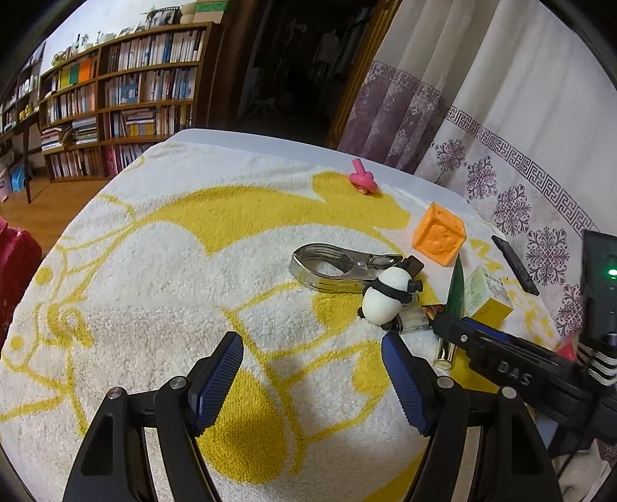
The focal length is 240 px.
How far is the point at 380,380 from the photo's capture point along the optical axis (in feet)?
0.486

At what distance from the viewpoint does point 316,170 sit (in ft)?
1.181

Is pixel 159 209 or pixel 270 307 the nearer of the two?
pixel 270 307

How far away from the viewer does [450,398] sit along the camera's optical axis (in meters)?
0.061

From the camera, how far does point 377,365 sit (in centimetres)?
15.6

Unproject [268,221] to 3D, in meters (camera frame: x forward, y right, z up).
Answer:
(0.236, -0.044, 0.051)

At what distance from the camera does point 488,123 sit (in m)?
0.437

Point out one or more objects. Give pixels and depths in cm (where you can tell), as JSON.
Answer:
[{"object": "panda", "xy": [385, 299], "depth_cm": 16.7}, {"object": "bookshelf", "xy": [123, 100]}, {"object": "metal clip", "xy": [331, 266], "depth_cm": 21.5}]

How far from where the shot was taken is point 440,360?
16.0 centimetres

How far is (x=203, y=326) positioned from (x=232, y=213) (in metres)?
0.132

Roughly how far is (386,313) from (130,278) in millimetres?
198

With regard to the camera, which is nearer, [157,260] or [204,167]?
[157,260]

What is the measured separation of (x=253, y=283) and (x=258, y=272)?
12 millimetres

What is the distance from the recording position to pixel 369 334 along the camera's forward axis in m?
0.173

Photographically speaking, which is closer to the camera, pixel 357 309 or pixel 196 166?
pixel 357 309

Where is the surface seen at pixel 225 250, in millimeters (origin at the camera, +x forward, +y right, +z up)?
(192, -73, 18)

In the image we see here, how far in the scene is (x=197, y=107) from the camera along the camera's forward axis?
1.043 m

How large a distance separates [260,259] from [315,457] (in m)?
0.155
